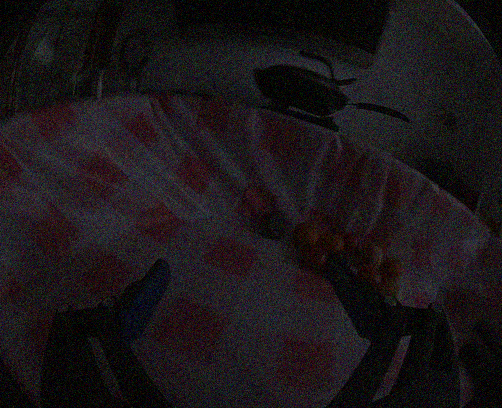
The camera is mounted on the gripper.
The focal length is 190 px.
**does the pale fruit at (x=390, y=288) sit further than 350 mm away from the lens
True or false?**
false

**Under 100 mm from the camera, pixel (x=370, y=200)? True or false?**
false

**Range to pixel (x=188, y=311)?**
roughly 159 mm

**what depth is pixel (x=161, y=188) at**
roughly 251 mm

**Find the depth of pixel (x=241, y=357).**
roughly 129 mm

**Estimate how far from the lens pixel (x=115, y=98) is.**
roughly 203 mm

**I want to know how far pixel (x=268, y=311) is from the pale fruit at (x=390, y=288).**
roughly 159 mm

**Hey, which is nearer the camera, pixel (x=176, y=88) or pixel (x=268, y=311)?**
pixel (x=268, y=311)

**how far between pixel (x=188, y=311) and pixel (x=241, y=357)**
roughly 66 mm

